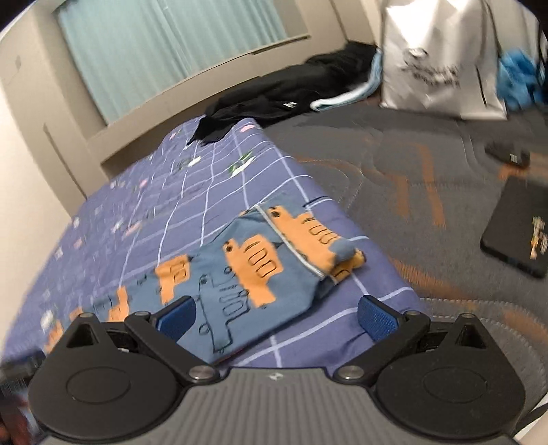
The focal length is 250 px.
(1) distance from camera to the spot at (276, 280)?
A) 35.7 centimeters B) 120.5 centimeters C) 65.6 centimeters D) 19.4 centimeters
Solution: D
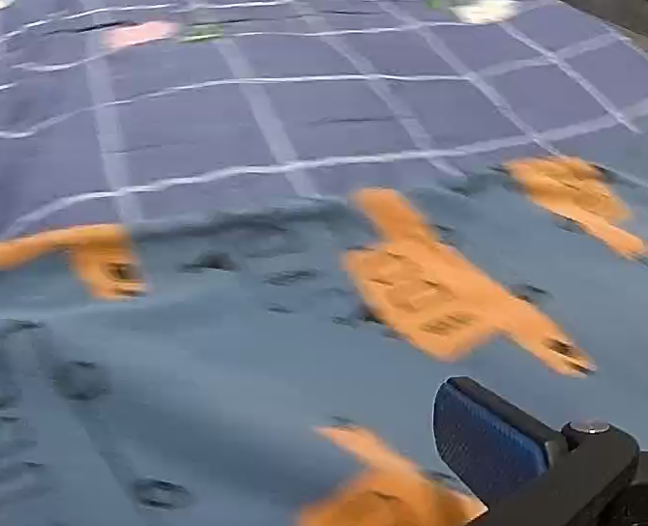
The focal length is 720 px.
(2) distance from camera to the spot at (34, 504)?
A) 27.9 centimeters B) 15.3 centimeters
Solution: B
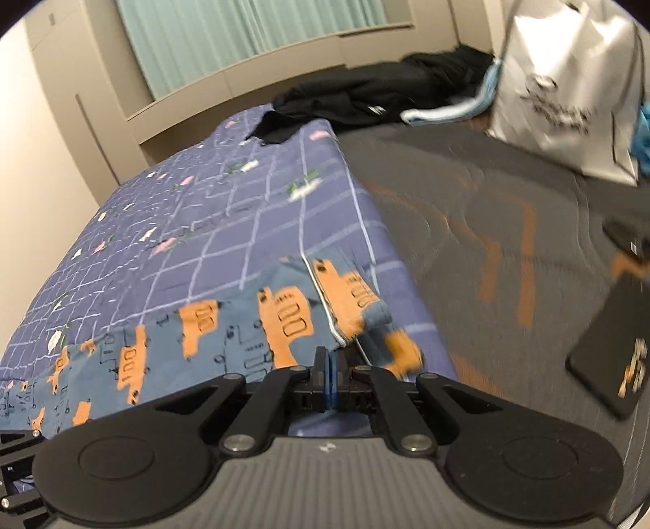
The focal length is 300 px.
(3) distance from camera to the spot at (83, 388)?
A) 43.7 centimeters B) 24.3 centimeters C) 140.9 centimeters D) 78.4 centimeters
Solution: B
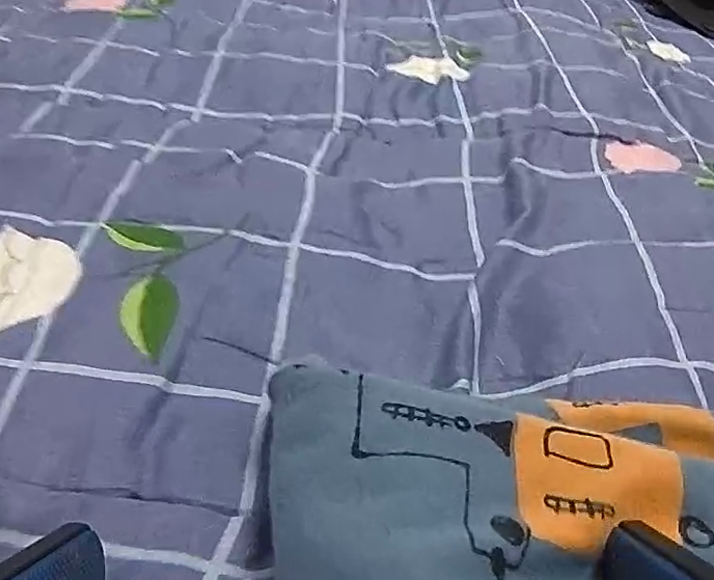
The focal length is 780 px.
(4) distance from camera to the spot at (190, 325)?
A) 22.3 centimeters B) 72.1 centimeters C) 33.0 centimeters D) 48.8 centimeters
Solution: A
